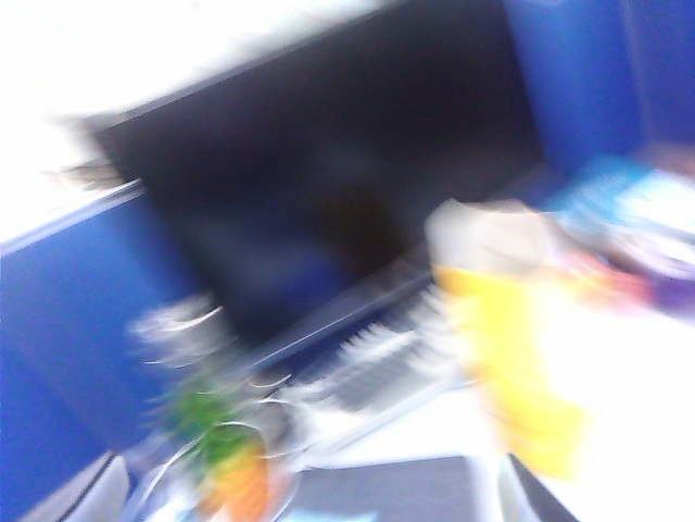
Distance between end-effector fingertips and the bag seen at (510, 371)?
approximately 43.6 centimetres
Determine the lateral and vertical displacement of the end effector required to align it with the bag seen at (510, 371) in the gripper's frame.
right by 16.0 centimetres, then down by 25.5 centimetres
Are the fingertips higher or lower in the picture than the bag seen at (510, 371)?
lower
